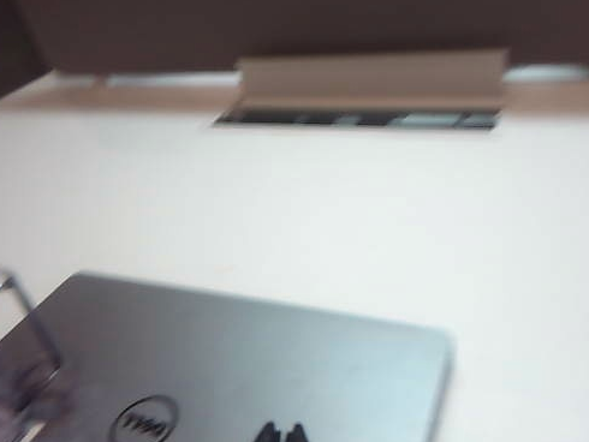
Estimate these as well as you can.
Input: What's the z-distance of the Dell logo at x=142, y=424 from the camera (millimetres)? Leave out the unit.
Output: 330
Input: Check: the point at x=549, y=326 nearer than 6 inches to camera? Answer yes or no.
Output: no
